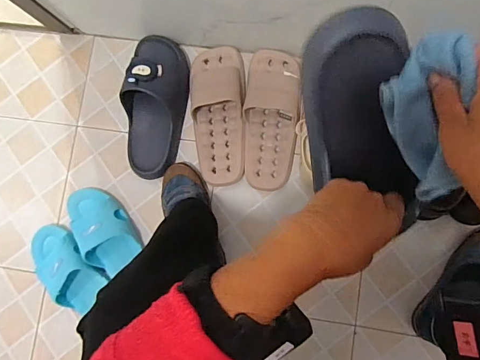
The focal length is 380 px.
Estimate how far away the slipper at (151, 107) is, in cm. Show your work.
Opposite edges: (163, 36), (140, 177)
Real span parallel to the image plane ~ 27.7 cm
Span in pixels = sqrt((163 - 140)**2 + (177 - 36)**2) = 143 px
Distance = focal length * real span / span in pixels = 380 * 27.7 / 143 = 73.6 cm
